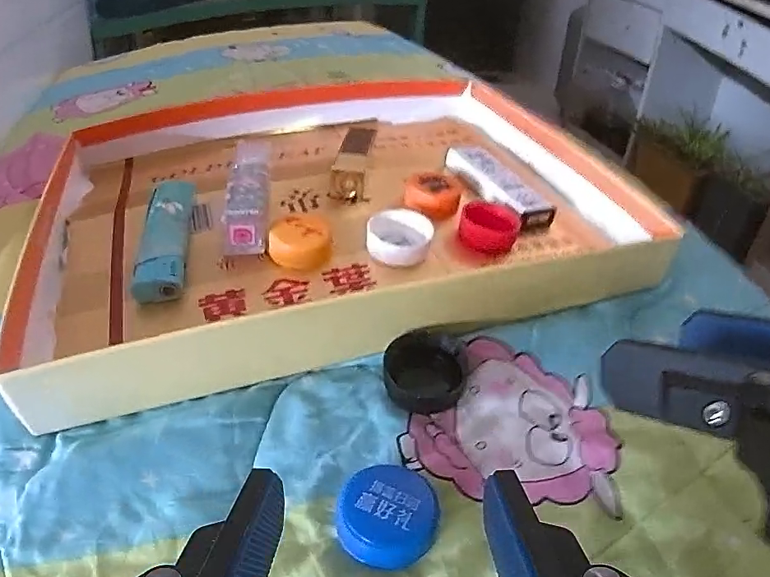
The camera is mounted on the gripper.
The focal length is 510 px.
### If pixel rows were numbered from the bottom of the photo upward, which of the blue bottle cap located at (x=389, y=527) or the black cap located at (x=426, y=375) would sit on a lower-numbered row?
The blue bottle cap

### In a y-up frame laid over the photo, is the y component of the offset vector from the blue bottle cap located at (x=389, y=527) toward the black cap located at (x=426, y=375) positive or negative?
Positive

### Imagine wiping the image blank with a sideways stroke beginning at the right border. Does the yellow cardboard tray located at (x=200, y=383) vanish ahead of the centre point?
No

